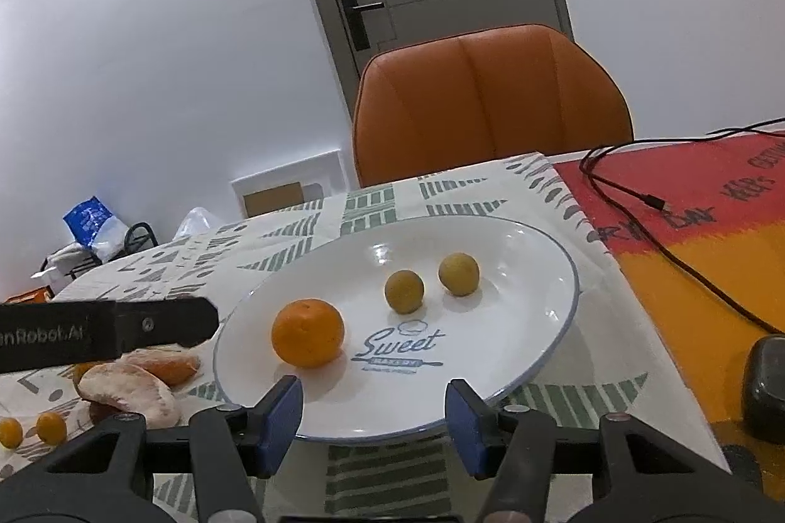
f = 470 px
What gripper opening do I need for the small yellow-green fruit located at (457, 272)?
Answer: about 2.8 cm
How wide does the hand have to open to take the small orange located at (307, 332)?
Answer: about 4.3 cm
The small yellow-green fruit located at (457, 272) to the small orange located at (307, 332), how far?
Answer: about 10.2 cm
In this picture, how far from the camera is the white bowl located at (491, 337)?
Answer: about 25.6 cm
